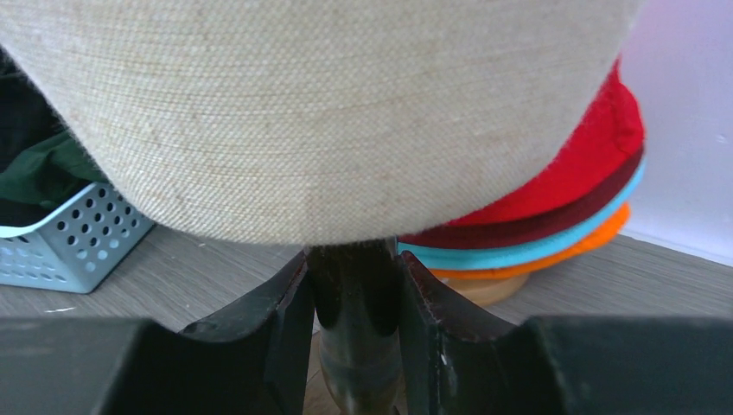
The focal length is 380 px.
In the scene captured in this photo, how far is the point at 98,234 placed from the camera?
1.052 feet

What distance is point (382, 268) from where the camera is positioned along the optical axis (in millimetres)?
111

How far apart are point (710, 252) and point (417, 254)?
0.941ft

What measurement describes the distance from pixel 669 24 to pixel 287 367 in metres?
0.343

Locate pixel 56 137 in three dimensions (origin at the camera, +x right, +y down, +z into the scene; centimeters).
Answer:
(-26.5, -6.5, 32.1)

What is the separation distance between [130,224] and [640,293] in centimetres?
44.4

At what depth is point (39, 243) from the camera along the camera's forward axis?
27.7 cm

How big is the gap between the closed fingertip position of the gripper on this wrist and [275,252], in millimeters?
219

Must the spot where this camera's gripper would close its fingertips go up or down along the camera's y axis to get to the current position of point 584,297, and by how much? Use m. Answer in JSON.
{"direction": "down", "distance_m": 0.048}

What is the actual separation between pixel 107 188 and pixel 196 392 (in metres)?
0.344

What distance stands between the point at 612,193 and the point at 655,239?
182 millimetres

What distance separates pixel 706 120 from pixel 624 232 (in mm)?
107

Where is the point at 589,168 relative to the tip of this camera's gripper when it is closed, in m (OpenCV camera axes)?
(0.117, -0.040, 0.036)

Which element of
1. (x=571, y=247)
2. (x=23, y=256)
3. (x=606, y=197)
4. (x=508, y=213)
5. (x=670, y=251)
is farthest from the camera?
(x=670, y=251)

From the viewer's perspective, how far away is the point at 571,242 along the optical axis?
19.9 centimetres

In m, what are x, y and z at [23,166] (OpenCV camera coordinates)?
(-0.275, -0.037, 0.300)

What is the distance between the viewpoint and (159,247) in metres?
0.369

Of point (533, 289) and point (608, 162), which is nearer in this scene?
point (608, 162)

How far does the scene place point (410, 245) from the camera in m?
0.199

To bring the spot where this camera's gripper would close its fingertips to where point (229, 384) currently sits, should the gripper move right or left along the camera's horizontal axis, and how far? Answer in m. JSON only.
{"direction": "left", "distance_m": 0.016}

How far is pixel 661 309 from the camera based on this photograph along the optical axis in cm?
27.2

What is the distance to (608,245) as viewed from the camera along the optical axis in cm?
32.7

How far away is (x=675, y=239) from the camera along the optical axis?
1.061 ft

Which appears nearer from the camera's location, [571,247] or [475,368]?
[475,368]

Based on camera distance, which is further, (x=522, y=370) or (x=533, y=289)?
(x=533, y=289)

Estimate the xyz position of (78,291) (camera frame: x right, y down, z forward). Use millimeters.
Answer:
(-247, 69, 322)

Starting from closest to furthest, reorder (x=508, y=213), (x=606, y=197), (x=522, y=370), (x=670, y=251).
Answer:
1. (x=522, y=370)
2. (x=508, y=213)
3. (x=606, y=197)
4. (x=670, y=251)
